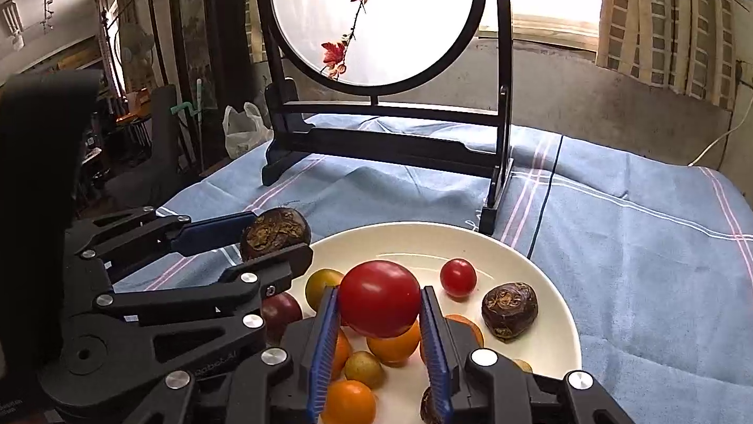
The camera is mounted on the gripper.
**Question:** How wide is the red tomato where the fingers would close on it in cm?
**Answer:** 2.9 centimeters

**Question:** Give me the depth of the red tomato. I need it in cm.
**Answer:** 10.6 centimeters

**Question:** Could you tell me how far apart the plate located at (x=545, y=351) and the red tomato located at (x=379, y=299) really are in cm?
**Answer:** 16.3 centimeters

**Question:** From where this photo was taken, how far away is the plate in cm?
**Answer:** 19.5 centimeters

